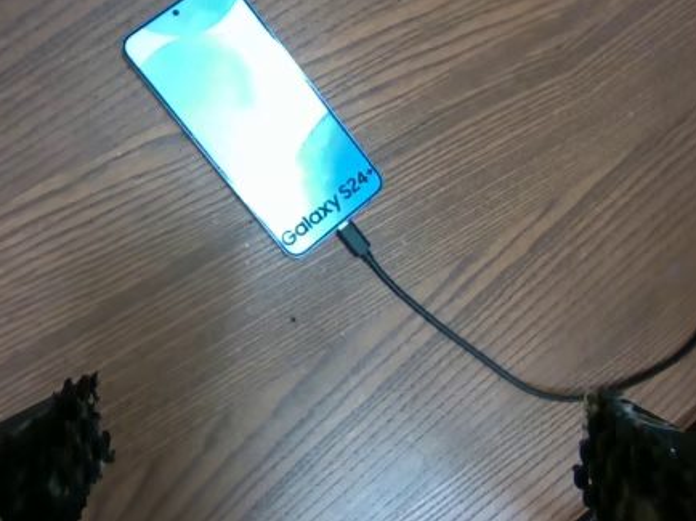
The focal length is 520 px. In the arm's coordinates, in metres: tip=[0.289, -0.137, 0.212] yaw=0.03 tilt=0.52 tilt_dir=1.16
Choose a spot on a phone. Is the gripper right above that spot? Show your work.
Phone: at (215, 66)
Spot straight below the gripper: (256, 295)
Offset right in the image ≈ -0.025 m
Offset up in the image ≈ 0.133 m
Image right, in the arm's axes = (cos(yaw), sin(yaw)) = (cos(0.03), sin(0.03)) = (1.000, 0.030)
Image up, in the arm's axes = (-sin(yaw), cos(yaw)) = (-0.030, 1.000)
Move = offset right * image right + offset up * image up = -0.025 * (1.000, 0.030) + 0.133 * (-0.030, 1.000) = (-0.029, 0.132) m
New position = tip + move = (0.289, -0.137) + (-0.029, 0.132) = (0.260, -0.005) m
Distance to move = sqrt((-0.029)^2 + 0.132^2) = 0.135 m
Lined up (within 0.02 m)? 0.135 >= 0.02, so no
